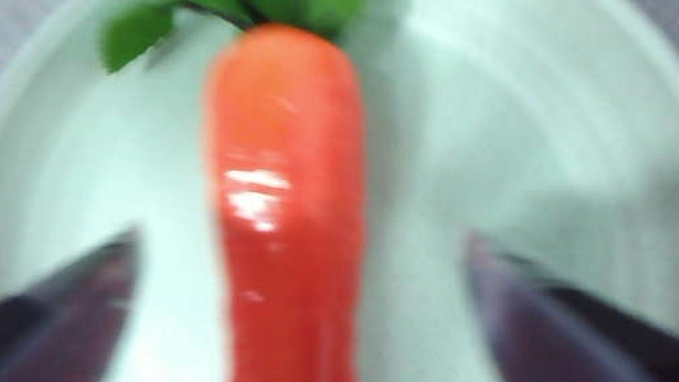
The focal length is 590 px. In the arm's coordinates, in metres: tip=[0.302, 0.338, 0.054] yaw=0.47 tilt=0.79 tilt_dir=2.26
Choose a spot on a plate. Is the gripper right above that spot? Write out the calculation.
Plate: at (536, 119)
Where the gripper would land: (303, 240)
Offset right in the picture: about 0.058 m
Offset up in the picture: about 0.037 m
Picture right, in the arm's axes = (cos(yaw), sin(yaw)) = (cos(0.47), sin(0.47)) = (0.892, 0.453)
Picture up, in the arm's axes = (-sin(yaw), cos(yaw)) = (-0.453, 0.892)
Move = offset right * picture right + offset up * picture up = 0.058 * (0.892, 0.453) + 0.037 * (-0.453, 0.892) = (0.035, 0.059) m
Goal = tip + move = (0.302, 0.338) + (0.035, 0.059) = (0.337, 0.397) m
Length of the move = sqrt(0.035^2 + 0.059^2) = 0.069 m
Lined up (within 0.02 m)? 0.069 >= 0.02, so no
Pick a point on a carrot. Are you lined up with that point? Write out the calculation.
Carrot: at (283, 106)
Where the gripper would land: (303, 240)
Offset right in the picture: about -0.004 m
Offset up in the picture: about 0.030 m
Picture right, in the arm's axes = (cos(yaw), sin(yaw)) = (cos(0.47), sin(0.47)) = (0.892, 0.453)
Picture up, in the arm's axes = (-sin(yaw), cos(yaw)) = (-0.453, 0.892)
Move = offset right * picture right + offset up * picture up = -0.004 * (0.892, 0.453) + 0.030 * (-0.453, 0.892) = (-0.017, 0.025) m
Goal = tip + move = (0.302, 0.338) + (-0.017, 0.025) = (0.285, 0.363) m
Length of the move = sqrt((-0.017)^2 + 0.025^2) = 0.030 m
Lined up (within 0.02 m)? 0.030 >= 0.02, so no
